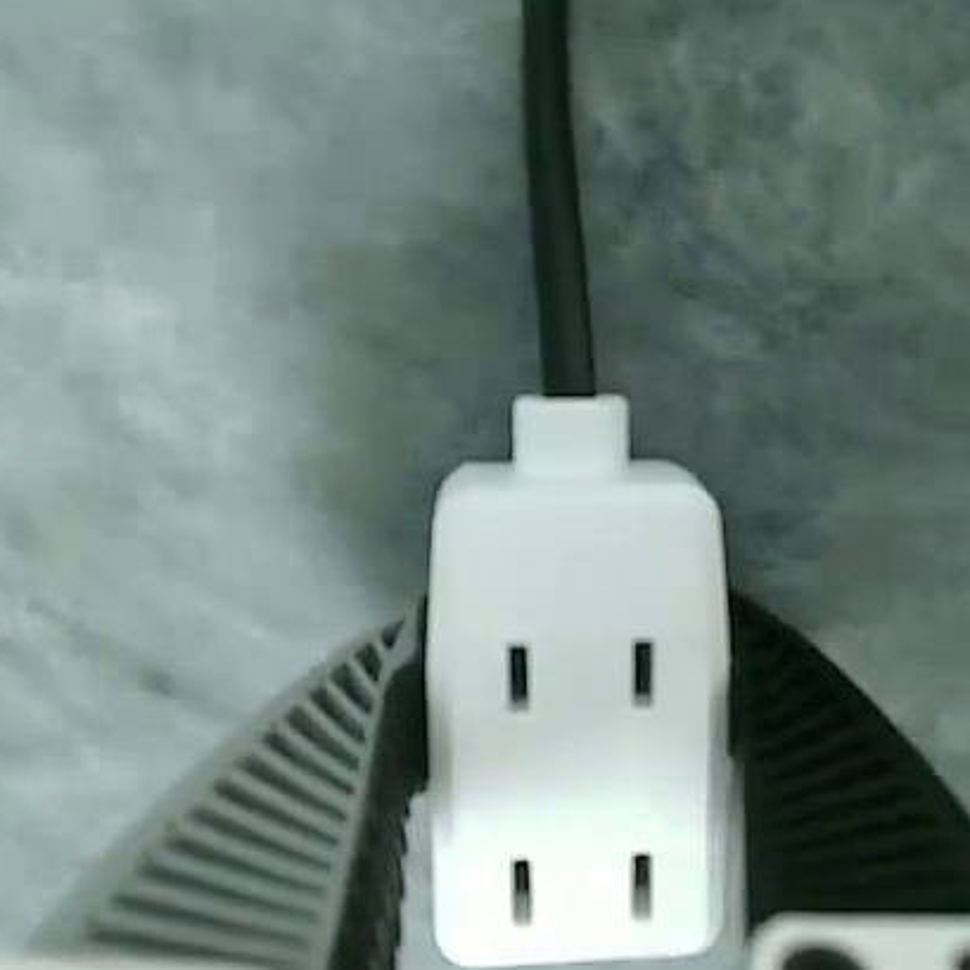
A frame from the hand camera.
The camera sees the white outlet socket located at x=575, y=712 at a depth of 10 cm.
The longest visible dimension of the white outlet socket located at x=575, y=712 is 5 cm.
To grasp the white outlet socket located at x=575, y=712, the gripper must open about 3 cm.
